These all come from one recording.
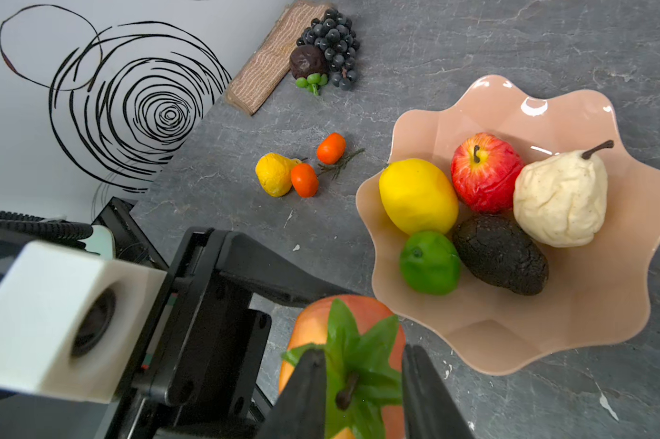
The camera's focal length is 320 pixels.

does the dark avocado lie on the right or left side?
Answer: right
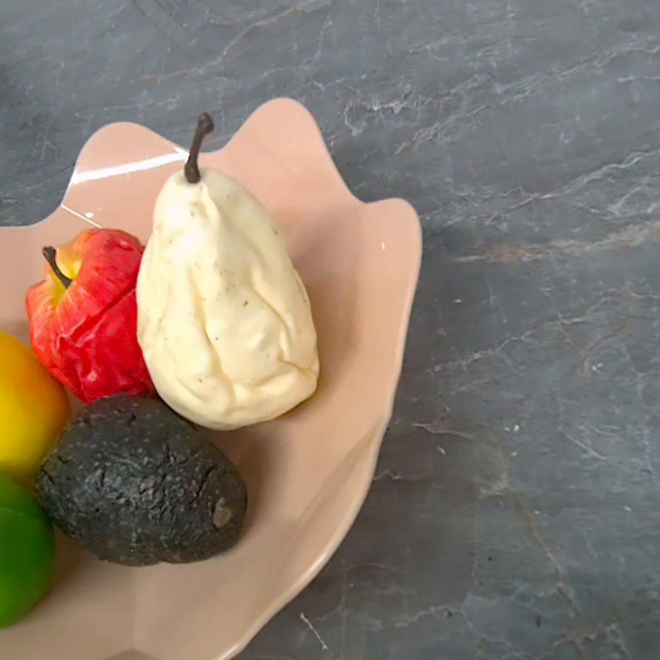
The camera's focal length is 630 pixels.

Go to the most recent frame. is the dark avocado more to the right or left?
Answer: left
